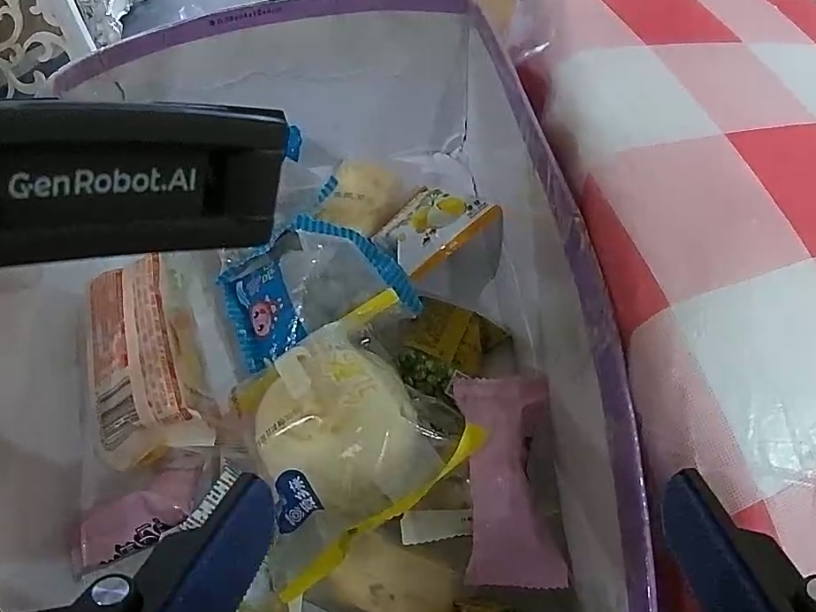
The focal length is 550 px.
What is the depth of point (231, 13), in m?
0.231
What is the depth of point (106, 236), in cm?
6.2
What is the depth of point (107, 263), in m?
0.290
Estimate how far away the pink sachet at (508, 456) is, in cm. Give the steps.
Real span ~ 8.6 cm
Opposite edges: (504, 377), (517, 586)
Apparent span = sqrt((517 - 504)**2 + (586 - 377)**2) = 209 px
Depth = focal length * real span / apparent span = 550 * 8.6 / 209 = 22.6 cm
